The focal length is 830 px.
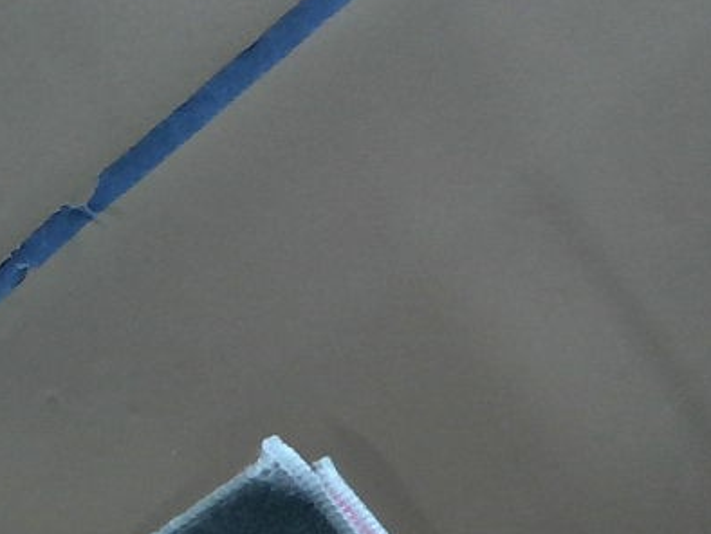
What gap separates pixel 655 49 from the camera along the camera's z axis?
9.53 inches

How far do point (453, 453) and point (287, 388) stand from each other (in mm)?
56

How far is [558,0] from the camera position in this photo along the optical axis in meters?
0.244

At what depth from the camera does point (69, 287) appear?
0.901 feet

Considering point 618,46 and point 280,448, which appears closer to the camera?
point 618,46

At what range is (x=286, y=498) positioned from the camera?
0.883ft

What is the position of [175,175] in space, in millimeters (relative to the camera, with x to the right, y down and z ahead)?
(-58, -29, 266)

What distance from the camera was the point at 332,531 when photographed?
0.877ft

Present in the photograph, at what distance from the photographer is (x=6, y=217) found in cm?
27.5

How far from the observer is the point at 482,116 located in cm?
25.1

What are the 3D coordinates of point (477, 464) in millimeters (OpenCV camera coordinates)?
(37, 61, 261)

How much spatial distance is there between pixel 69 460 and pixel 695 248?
21.0cm

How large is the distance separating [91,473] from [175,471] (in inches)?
1.17

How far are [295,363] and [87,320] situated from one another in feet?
0.233

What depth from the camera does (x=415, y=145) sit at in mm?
254

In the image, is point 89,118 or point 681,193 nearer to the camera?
point 681,193

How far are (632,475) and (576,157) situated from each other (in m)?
0.096

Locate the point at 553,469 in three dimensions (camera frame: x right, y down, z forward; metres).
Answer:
(0.060, 0.061, 0.258)

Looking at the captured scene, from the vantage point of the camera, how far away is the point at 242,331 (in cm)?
26.8

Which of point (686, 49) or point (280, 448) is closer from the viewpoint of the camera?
point (686, 49)

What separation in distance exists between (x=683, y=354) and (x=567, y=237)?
0.048m
